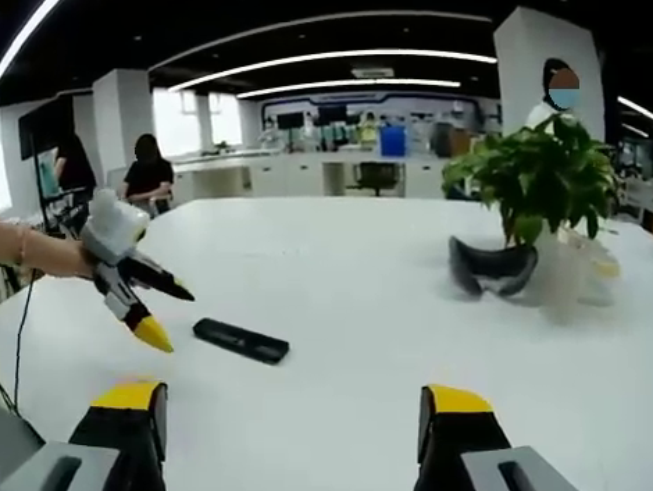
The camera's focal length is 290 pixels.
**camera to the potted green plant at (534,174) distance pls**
About 38.3 centimetres

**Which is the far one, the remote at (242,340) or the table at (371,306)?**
The table

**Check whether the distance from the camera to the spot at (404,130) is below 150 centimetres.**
Nope

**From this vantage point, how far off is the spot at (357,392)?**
About 29.6 centimetres

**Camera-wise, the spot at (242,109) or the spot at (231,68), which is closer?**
The spot at (231,68)

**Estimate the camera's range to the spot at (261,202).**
About 116.0 centimetres

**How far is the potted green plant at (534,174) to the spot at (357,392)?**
About 42.0 centimetres

